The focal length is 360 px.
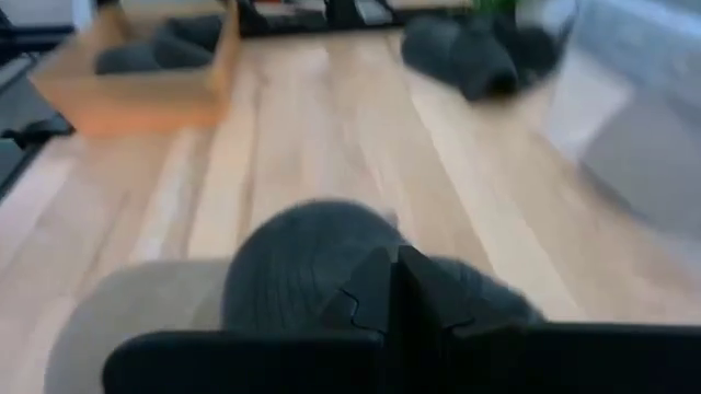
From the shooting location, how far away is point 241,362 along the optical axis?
3.5cm

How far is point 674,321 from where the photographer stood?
0.241m

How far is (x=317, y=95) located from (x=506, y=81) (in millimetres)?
239

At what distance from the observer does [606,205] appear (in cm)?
31.8

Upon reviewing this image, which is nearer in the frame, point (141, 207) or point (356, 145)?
point (141, 207)

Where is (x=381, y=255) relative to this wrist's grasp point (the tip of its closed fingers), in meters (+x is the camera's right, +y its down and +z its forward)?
(-0.003, -0.004, -0.014)

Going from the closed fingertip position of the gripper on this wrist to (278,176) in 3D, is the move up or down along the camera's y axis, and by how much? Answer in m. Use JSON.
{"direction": "up", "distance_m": 0.041}

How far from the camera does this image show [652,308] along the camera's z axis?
9.76 inches

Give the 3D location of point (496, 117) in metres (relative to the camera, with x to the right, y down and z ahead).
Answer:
(0.172, -0.097, 0.420)

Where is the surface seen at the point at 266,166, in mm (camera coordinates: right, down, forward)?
(-86, -33, 358)

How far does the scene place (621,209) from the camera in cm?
31.3

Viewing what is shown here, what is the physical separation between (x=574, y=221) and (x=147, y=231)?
1.206 ft

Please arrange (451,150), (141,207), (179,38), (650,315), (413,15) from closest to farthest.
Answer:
1. (650,315)
2. (141,207)
3. (451,150)
4. (179,38)
5. (413,15)

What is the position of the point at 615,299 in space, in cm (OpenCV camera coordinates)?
(18.9, 7.2, 25.3)

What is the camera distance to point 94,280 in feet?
0.873

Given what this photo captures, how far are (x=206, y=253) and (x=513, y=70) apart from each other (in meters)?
0.384

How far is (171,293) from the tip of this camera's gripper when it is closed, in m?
0.211

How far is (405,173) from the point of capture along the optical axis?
0.350 m

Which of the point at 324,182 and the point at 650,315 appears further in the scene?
the point at 324,182

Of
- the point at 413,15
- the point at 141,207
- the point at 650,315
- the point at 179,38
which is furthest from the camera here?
the point at 413,15

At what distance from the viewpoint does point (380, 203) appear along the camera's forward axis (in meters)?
0.322

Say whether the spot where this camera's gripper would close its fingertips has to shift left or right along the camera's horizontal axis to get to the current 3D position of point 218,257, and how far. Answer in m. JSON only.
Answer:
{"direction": "left", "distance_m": 0.117}

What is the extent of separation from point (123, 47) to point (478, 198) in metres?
0.477

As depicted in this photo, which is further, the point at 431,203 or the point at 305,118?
the point at 305,118

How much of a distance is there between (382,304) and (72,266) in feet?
1.012

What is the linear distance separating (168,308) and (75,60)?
1.201ft

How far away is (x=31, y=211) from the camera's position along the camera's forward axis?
31.7 cm
